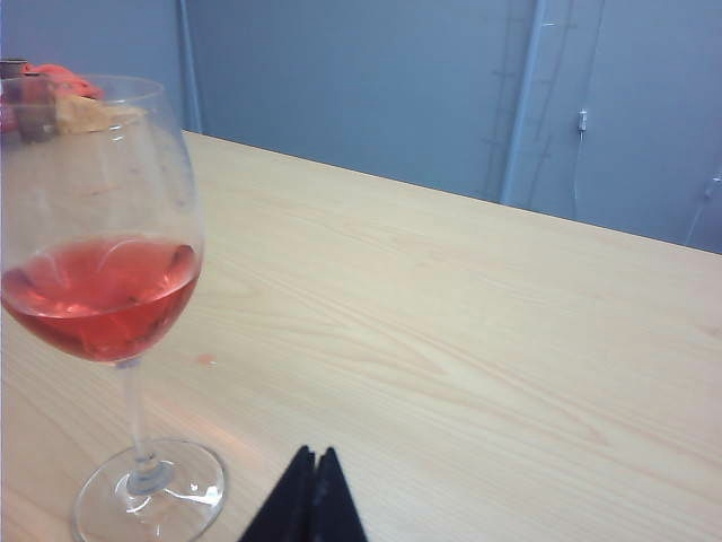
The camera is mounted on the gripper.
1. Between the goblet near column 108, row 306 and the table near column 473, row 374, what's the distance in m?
0.261
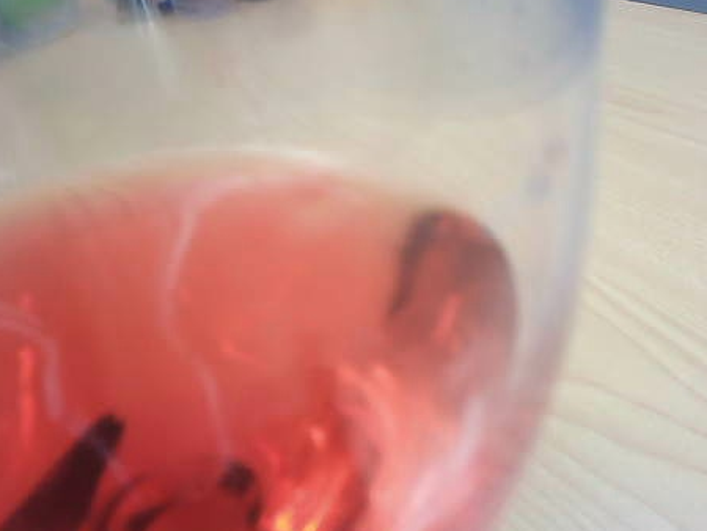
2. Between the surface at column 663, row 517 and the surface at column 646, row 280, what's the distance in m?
0.118
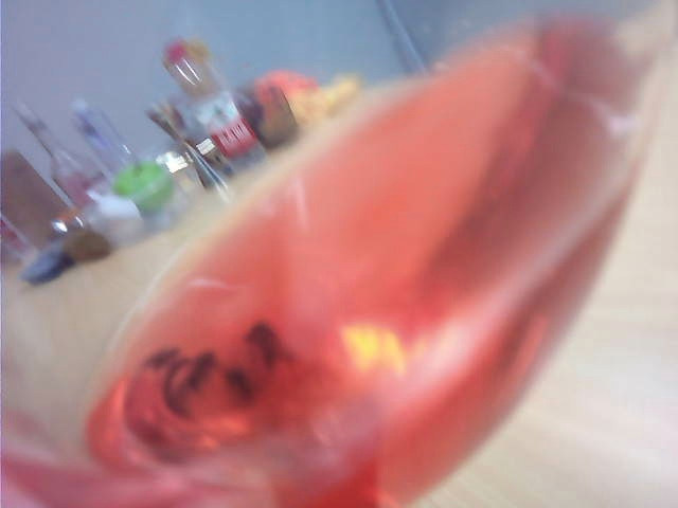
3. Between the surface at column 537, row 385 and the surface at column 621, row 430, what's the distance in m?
0.043
